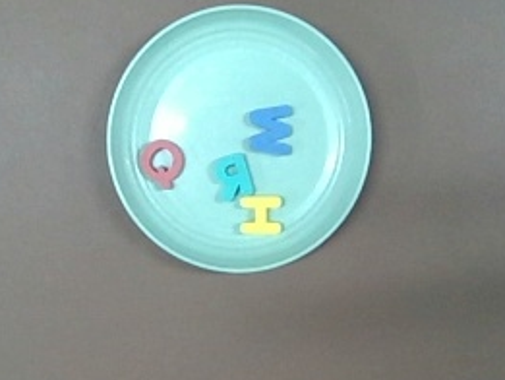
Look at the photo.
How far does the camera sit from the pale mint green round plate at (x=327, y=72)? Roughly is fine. 22 inches
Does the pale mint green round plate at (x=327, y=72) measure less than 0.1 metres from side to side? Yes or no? no
